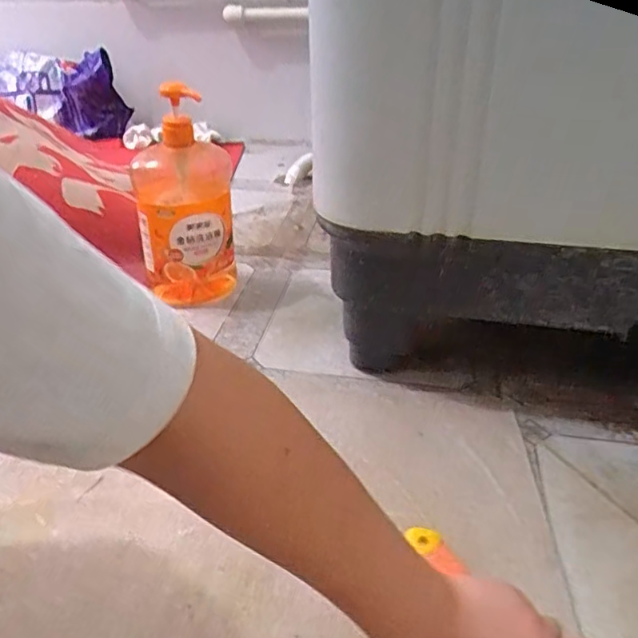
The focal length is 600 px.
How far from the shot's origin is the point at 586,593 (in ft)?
1.437

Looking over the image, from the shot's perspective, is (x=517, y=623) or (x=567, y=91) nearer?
(x=567, y=91)

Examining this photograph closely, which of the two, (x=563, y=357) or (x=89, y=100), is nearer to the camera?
(x=563, y=357)

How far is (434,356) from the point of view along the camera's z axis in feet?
2.041

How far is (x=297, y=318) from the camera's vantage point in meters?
0.757

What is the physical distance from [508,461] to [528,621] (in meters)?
0.198

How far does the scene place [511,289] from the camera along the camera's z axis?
1.767 ft

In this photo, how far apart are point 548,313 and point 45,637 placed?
48.0 cm

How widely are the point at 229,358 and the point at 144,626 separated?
24.7 cm

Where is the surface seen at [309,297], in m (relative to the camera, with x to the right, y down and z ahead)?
(-0.012, -0.029, 0.790)

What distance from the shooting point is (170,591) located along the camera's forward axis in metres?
0.433

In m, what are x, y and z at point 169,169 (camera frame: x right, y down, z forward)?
(-0.183, -0.183, 0.729)

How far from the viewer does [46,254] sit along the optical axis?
0.207 metres

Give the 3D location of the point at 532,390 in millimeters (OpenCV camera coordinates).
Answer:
(224, 75, 624)

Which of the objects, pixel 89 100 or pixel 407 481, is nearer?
pixel 407 481

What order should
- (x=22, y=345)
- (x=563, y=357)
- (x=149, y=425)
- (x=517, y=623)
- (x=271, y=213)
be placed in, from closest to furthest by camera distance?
(x=22, y=345), (x=149, y=425), (x=517, y=623), (x=563, y=357), (x=271, y=213)

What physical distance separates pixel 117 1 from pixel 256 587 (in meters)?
1.321

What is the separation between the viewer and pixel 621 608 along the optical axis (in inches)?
16.65

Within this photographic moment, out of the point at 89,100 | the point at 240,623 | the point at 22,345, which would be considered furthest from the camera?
the point at 89,100

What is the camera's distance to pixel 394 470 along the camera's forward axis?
530 mm

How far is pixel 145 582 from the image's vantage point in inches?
17.38

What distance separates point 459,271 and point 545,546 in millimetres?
236

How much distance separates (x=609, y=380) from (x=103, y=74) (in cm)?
125.6
